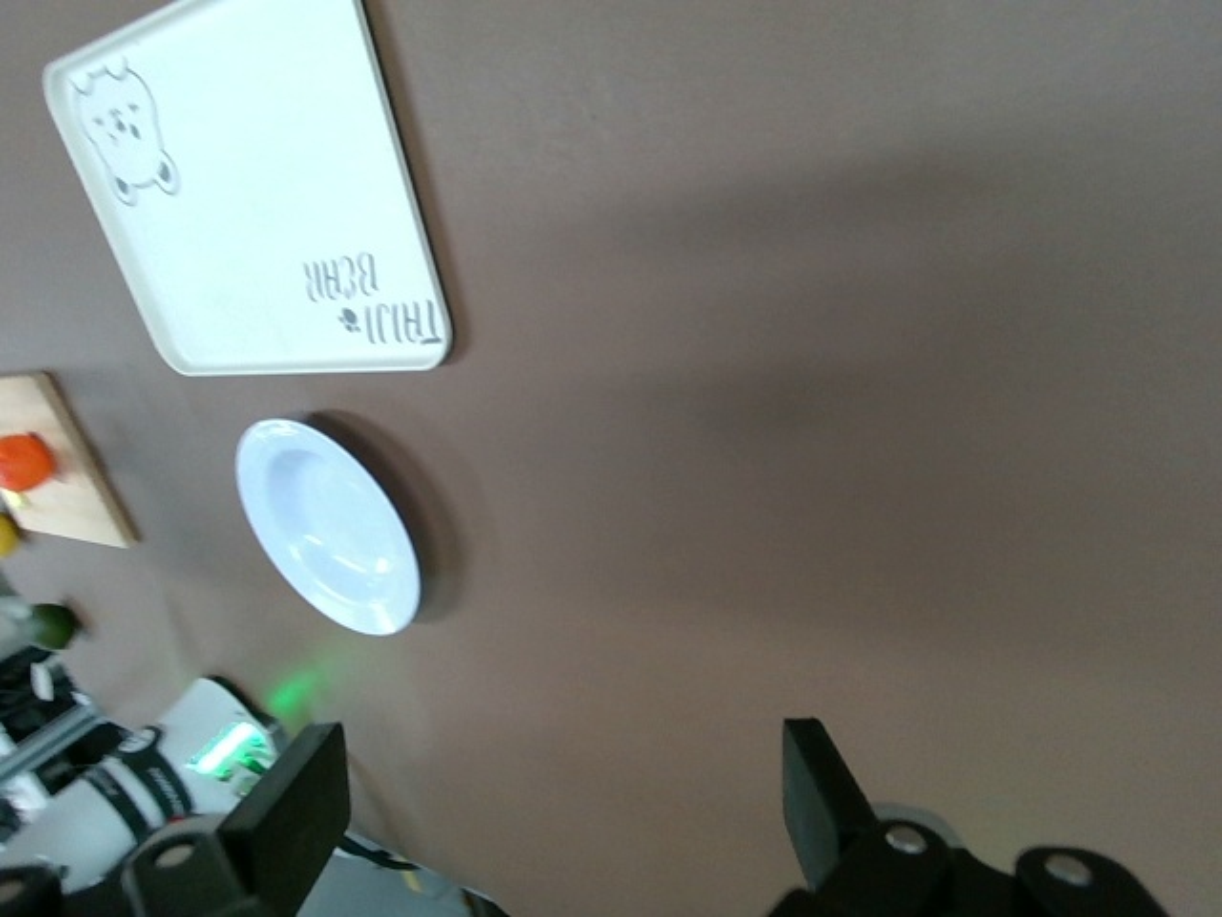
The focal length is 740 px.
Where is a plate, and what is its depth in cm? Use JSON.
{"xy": [329, 528], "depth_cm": 70.5}
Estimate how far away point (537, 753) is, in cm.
70.8
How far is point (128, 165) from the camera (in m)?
0.616
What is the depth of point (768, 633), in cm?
49.7
